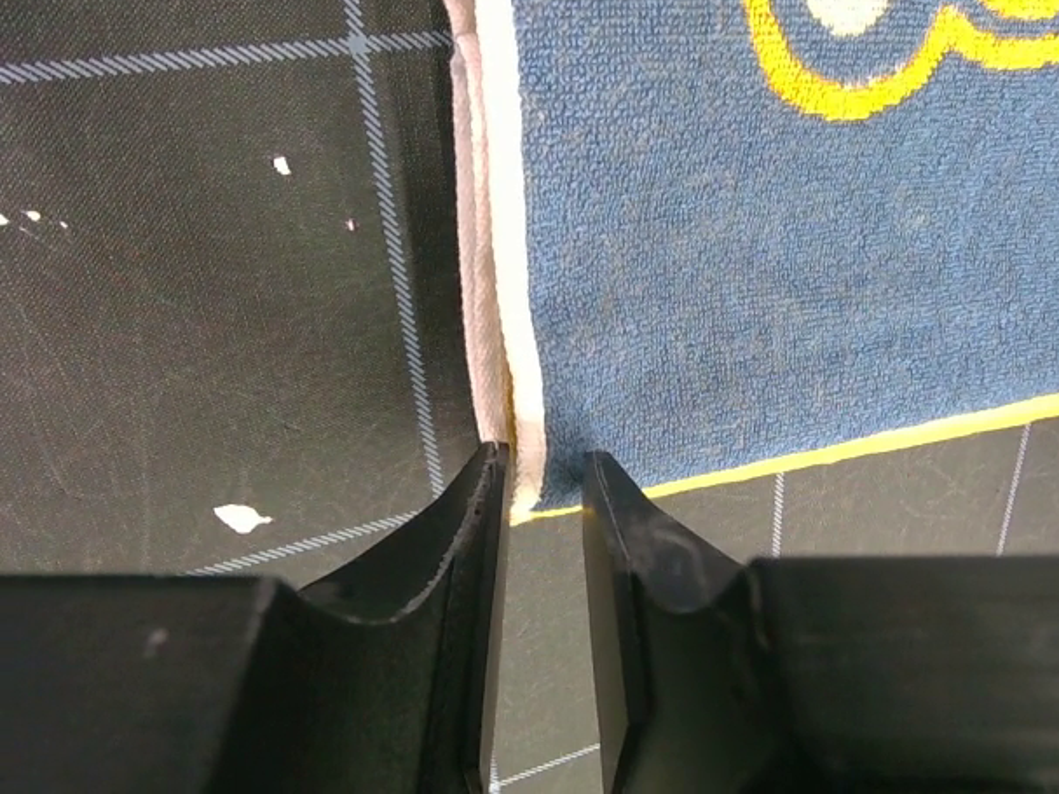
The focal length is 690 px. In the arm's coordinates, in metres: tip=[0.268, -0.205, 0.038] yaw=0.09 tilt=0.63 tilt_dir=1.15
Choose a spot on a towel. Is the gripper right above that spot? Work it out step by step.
Towel: at (789, 225)
Going straight down, the gripper lands at: (540, 457)
Gap right in the image ≈ 0.062 m
Gap up in the image ≈ 0.049 m
Image right, in the arm's axes = (cos(yaw), sin(yaw)) = (cos(0.09), sin(0.09)) = (0.996, 0.090)
Image up, in the arm's axes = (-sin(yaw), cos(yaw)) = (-0.090, 0.996)
Move = gap right × image right + gap up × image up = 0.062 × (0.996, 0.090) + 0.049 × (-0.090, 0.996) = (0.057, 0.054) m
Target = tip + move = (0.268, -0.205) + (0.057, 0.054) = (0.325, -0.151) m
Length of the move = √(0.057² + 0.054²) = 0.079 m
Lined up (within 0.02 m)? 0.079 ≥ 0.02, so no
